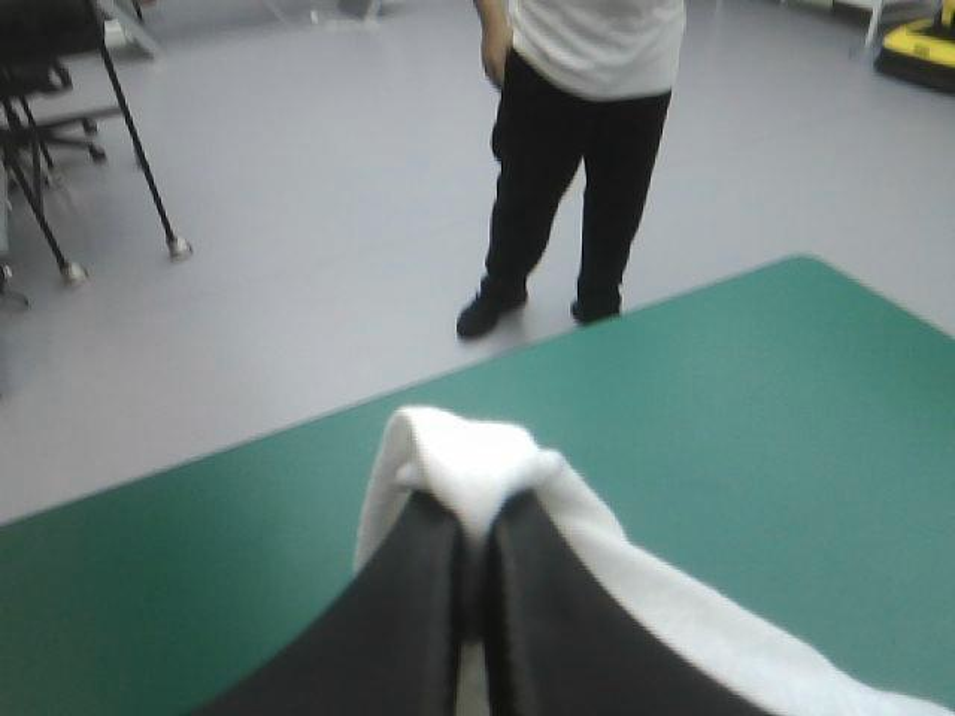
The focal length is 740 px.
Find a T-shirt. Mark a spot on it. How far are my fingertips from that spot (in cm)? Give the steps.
Where the fingertips would meet: pixel (481, 515), depth ≈ 12.0 cm
T-shirt: pixel (599, 48), depth ≈ 146.8 cm
Forward = object depth - fingertip depth = 146.8 - 12.0 = 134.8 cm
Right of the fingertips ≈ 25.0 cm
Down from the fingertips ≈ -57.3 cm
Straight-line distance = √(forward² + right² + down²) = √(134.8² + 25.0² + (-57.3)²) = 148.6 cm
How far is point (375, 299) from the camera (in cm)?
236.4
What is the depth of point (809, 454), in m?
0.753
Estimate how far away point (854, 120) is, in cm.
332.3
